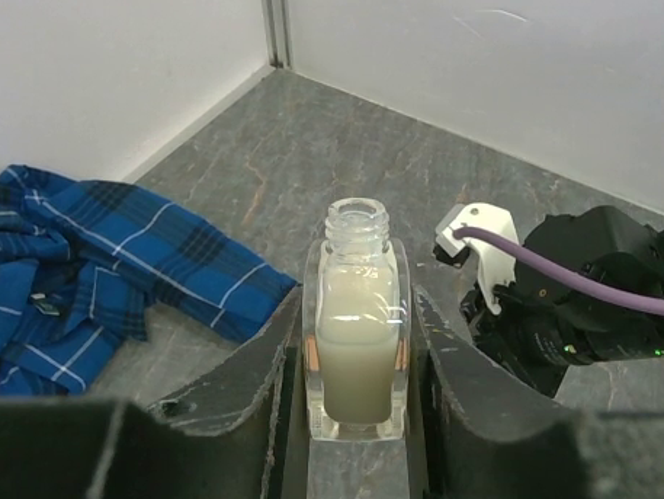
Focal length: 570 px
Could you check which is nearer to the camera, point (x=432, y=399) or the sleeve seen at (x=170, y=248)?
point (x=432, y=399)

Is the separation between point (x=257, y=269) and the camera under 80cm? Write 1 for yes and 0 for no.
1

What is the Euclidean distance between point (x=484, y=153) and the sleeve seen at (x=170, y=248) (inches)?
17in

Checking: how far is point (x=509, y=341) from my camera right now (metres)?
0.40m

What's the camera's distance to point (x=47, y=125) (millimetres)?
651mm

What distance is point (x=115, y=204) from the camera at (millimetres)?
633mm

